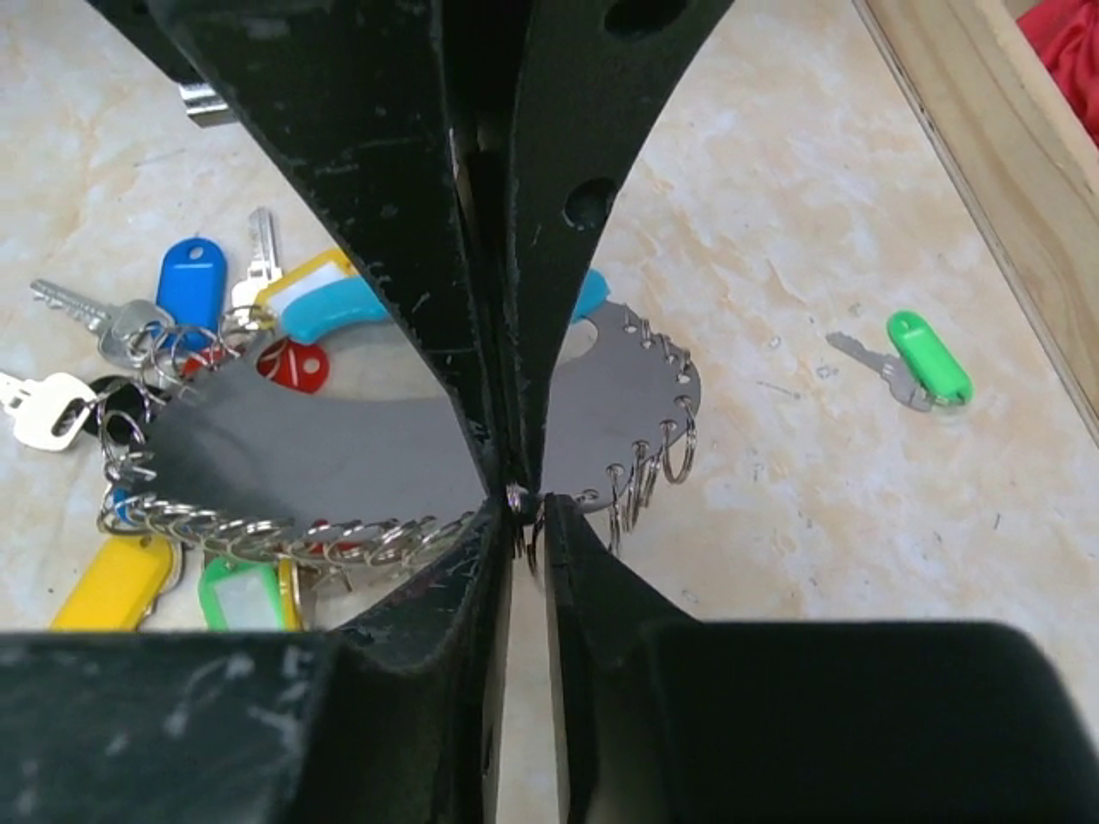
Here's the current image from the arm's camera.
Estimate where the green tag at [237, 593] is relative to the camera in 3D, returning x, y, z in mm with axes x right, y up, z backward. [-95, -54, -204]
